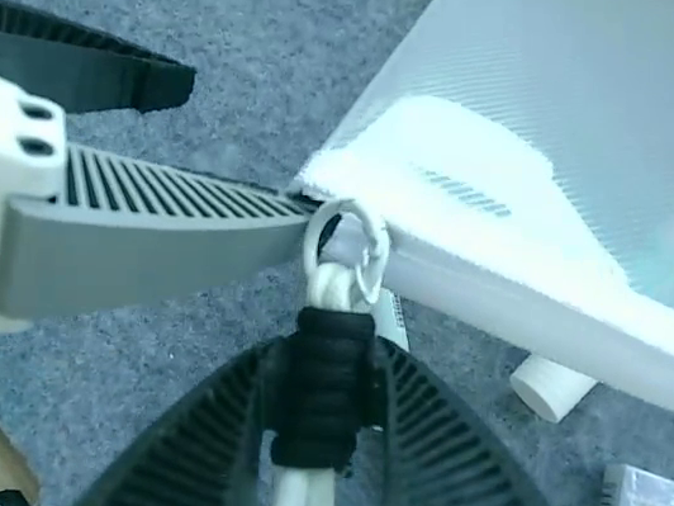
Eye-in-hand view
### what depth is pixel (x=12, y=5) at
[mm] No need to be exact. Answer in a sentence.
Pixel (x=12, y=5) has a depth from the camera of 128 mm.

### Can you tell how far pixel (x=17, y=89) is from the camera? [mm] No need to be exact. Answer in a sentence.
The depth of pixel (x=17, y=89) is 91 mm.

### Judge whether pixel (x=198, y=335) lies more than 300 mm away from the camera.
Nope.

### Pixel (x=151, y=214) — depth? [mm] No need to be exact. Answer in a sentence.
In this image, the depth of pixel (x=151, y=214) is roughly 95 mm.

### Compare pixel (x=209, y=452) with pixel (x=413, y=23): which one is closer to the camera? Answer in a sentence.
Pixel (x=209, y=452) and pixel (x=413, y=23) differ in depth, and the closer of them is pixel (x=209, y=452).

### What is the distance between the camera and pixel (x=572, y=304)? [mm] No need to be exact. Answer in a sentence.
Pixel (x=572, y=304) has a depth from the camera of 123 mm.

